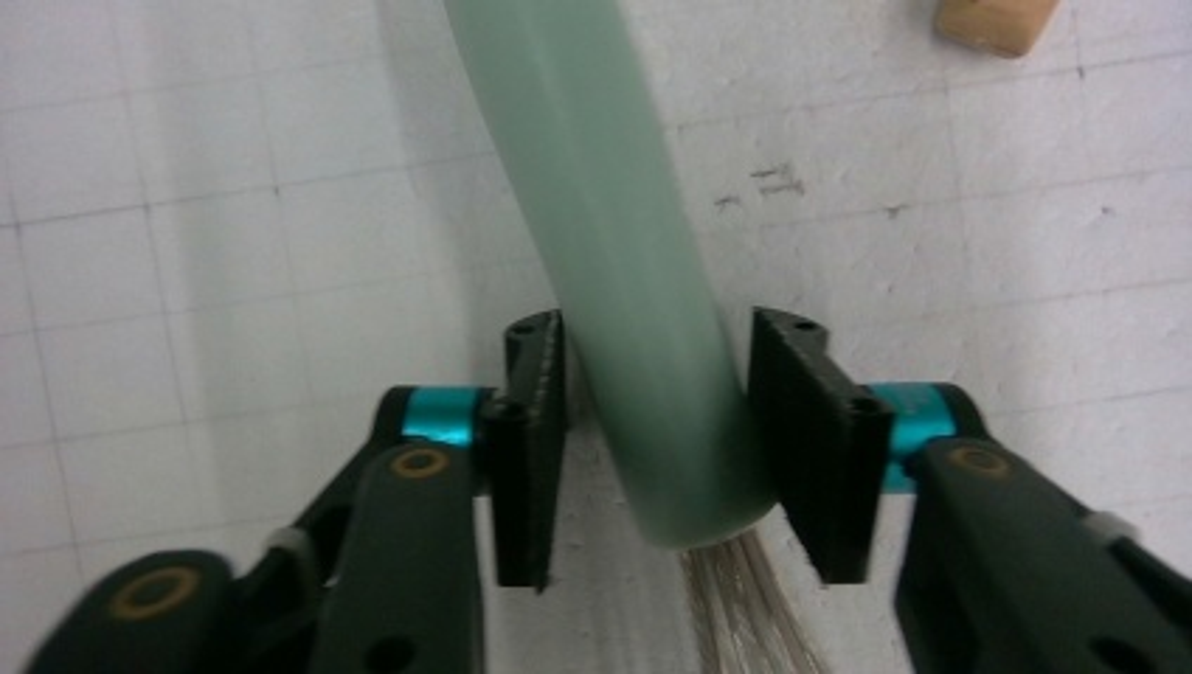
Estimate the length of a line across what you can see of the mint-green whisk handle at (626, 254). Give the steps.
Actual span ≈ 2.1 cm
Edge pixels: (551, 282), (691, 231)
Span in pixels = sqrt((691 - 551)^2 + (282 - 231)^2) = 149 px
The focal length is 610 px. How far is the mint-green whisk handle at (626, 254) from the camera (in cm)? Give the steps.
Depth = focal length * actual span / span in pixels = 610 * 2.1 / 149 = 8.6 cm
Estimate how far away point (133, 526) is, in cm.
11.2
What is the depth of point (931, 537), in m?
0.061
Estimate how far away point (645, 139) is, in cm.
8.4
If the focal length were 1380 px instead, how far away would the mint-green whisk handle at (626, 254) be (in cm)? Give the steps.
Depth = focal length * actual span / span in pixels = 1380 * 2.1 / 149 = 19.4 cm
